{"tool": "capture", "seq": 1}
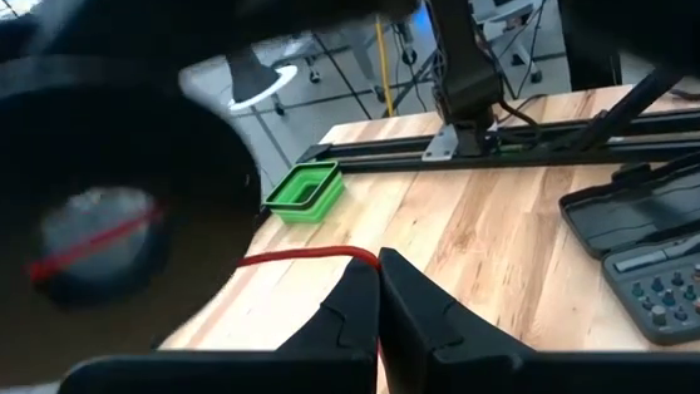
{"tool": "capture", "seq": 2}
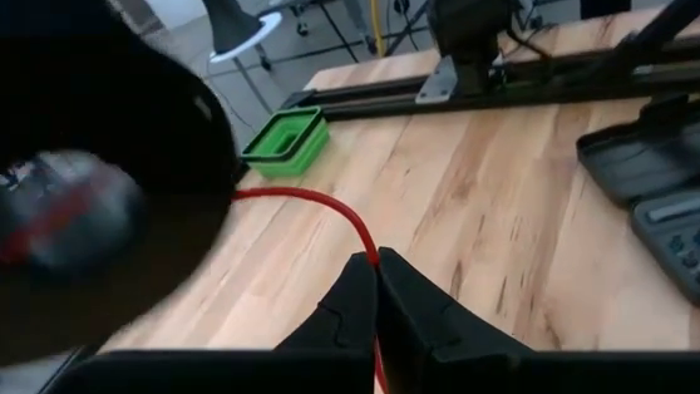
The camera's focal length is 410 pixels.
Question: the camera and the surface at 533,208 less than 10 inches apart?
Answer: nope

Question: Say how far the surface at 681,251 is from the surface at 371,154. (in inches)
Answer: 14.2

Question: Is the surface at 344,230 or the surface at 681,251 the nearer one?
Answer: surface at 681,251

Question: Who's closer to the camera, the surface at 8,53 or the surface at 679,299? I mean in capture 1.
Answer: surface at 8,53

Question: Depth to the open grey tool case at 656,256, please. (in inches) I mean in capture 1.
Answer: 14.4

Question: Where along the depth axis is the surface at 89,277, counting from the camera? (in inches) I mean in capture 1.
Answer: 2.7

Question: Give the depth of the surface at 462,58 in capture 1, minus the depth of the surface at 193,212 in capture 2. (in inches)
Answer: 17.0

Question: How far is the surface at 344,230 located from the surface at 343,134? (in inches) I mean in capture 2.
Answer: 8.4

